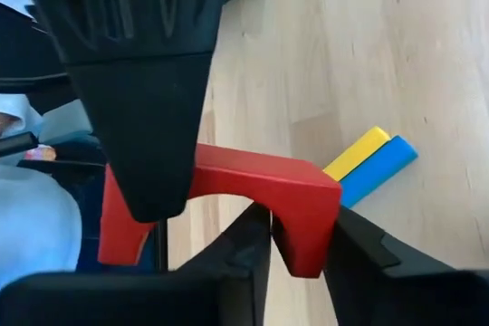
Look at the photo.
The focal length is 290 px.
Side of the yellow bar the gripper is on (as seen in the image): left
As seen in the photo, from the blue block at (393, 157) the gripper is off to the left.
